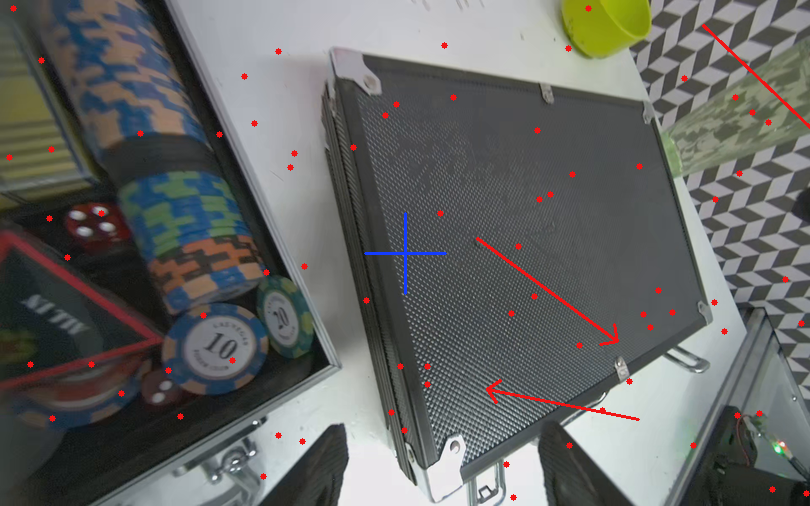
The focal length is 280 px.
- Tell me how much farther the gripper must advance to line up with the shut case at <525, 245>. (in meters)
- 0.095 m
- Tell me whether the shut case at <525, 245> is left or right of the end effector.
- right
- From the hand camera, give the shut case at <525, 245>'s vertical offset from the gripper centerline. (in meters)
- up: 0.017 m
